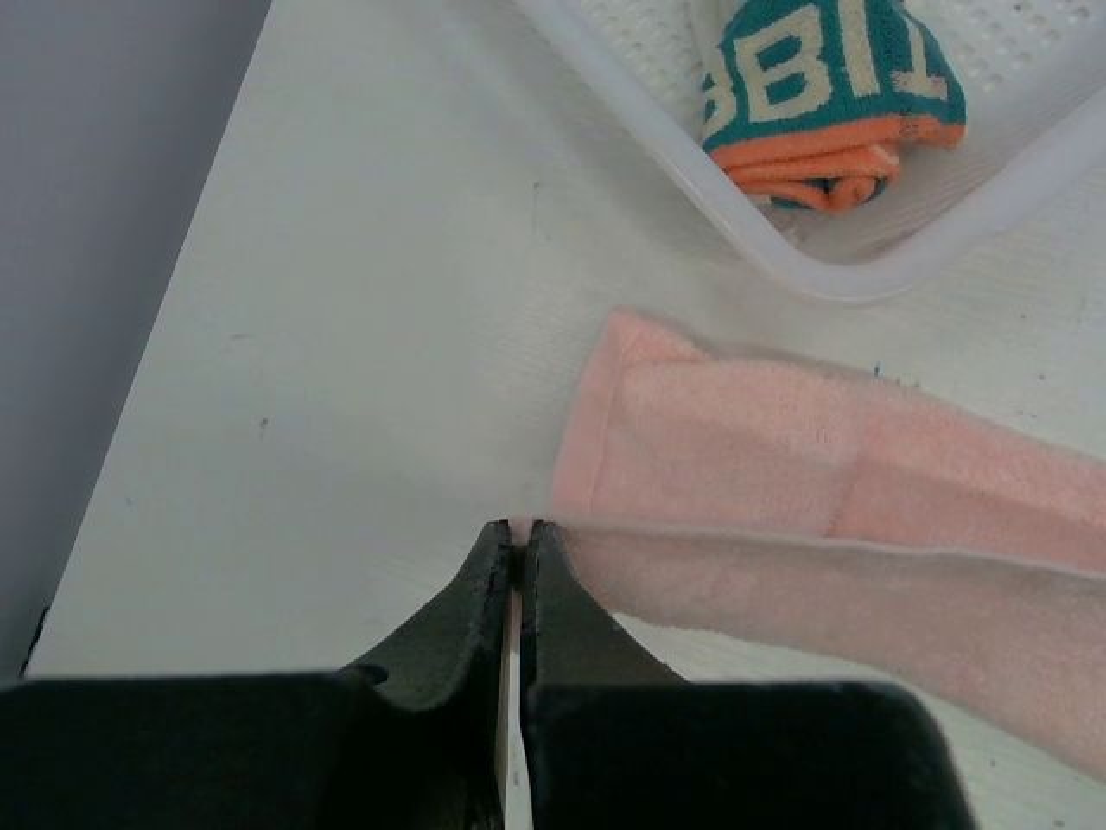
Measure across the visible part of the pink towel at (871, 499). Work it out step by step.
Real span ≈ 11.6 cm
Opposite edges: (819, 650), (909, 392)
Apparent span = √((909 - 819)² + (650 - 392)²) = 273 px
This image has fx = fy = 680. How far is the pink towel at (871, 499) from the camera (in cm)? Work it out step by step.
Depth = focal length · real span / apparent span = 680 · 11.6 / 273 = 28.9 cm
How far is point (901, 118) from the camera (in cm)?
24.8
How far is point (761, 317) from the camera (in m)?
0.312
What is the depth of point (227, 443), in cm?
34.7
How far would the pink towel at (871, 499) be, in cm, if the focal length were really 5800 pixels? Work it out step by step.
Depth = focal length · real span / apparent span = 5800 · 11.6 / 273 = 246.4 cm
